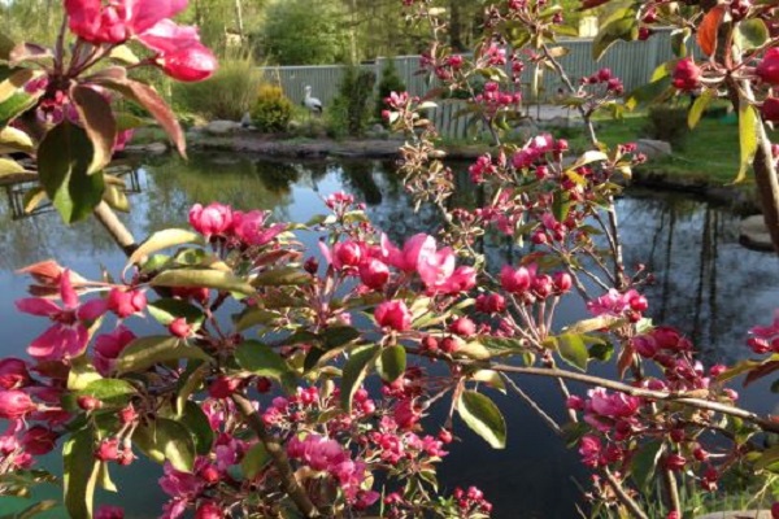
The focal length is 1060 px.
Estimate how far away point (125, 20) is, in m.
0.532
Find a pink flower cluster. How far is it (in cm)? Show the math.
Location: (234, 225)
Edges: (190, 216), (283, 231)
Apparent span = sqrt((283 - 190)^2 + (231 - 216)^2) = 94 px
True span: about 5.2 cm
Depth = focal length * true span / apparent span = 1060 * 5.2 / 94 = 58.6 cm
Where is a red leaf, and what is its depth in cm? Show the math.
Location: (149, 105)
Edges: (96, 75), (186, 143)
Apparent span = sqrt((186 - 96)^2 + (143 - 75)^2) = 113 px
True span: about 5.6 cm
Depth = focal length * true span / apparent span = 1060 * 5.6 / 113 = 52.5 cm
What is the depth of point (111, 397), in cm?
55.7
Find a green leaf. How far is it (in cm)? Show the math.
Location: (203, 280)
Edges: (155, 277), (253, 287)
Apparent span = sqrt((253 - 155)^2 + (287 - 277)^2) = 99 px
True span: about 5.2 cm
Depth = focal length * true span / apparent span = 1060 * 5.2 / 99 = 55.7 cm
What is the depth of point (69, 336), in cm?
55.8
